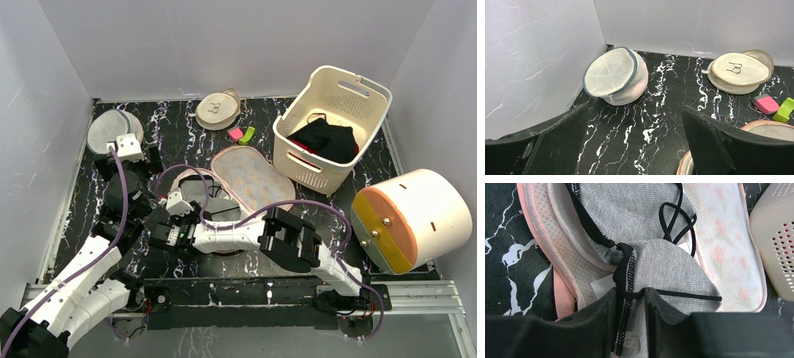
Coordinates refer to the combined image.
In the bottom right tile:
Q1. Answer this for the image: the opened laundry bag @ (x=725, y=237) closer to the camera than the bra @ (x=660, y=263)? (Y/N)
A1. N

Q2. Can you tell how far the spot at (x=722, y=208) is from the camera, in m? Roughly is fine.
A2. It's roughly 0.26 m from the lens.

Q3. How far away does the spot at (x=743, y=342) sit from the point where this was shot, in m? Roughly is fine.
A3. The camera is 0.03 m from the spot at (x=743, y=342).

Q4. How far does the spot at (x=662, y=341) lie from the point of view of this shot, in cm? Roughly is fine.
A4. That's 8 cm.

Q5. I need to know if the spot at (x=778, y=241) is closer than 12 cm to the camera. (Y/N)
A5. N

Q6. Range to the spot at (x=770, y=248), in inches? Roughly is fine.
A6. Estimated at 12 in.

